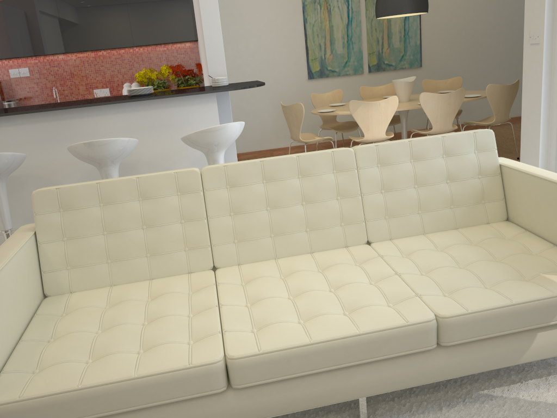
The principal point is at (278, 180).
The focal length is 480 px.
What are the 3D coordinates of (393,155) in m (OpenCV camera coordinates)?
(0.59, -0.13, 2.48)

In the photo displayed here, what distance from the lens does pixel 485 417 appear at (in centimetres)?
184

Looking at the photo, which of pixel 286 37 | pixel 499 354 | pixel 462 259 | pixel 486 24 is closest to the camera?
pixel 499 354

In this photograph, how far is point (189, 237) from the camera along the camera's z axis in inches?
91.3

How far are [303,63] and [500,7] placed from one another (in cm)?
310

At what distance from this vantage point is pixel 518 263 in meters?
2.10

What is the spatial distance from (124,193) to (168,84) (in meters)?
4.15

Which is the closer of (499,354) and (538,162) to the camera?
(499,354)

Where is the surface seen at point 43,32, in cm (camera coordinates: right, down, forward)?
(-284, -179, 582)

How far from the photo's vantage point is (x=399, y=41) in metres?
6.96

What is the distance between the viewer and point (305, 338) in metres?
1.71

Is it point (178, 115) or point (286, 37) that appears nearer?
point (178, 115)

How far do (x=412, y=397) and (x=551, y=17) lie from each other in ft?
11.3

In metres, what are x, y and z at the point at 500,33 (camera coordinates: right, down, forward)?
(3.33, -2.21, 7.23)

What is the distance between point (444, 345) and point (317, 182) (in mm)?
969

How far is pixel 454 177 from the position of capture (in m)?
2.53

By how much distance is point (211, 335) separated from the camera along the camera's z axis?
1.80m

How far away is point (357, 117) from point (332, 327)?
3.44 m

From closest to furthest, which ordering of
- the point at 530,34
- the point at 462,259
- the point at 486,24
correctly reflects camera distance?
1. the point at 462,259
2. the point at 530,34
3. the point at 486,24

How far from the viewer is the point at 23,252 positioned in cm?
206

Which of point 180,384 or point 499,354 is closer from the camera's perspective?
point 180,384

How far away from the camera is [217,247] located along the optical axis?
234 cm

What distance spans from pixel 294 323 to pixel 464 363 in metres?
0.66
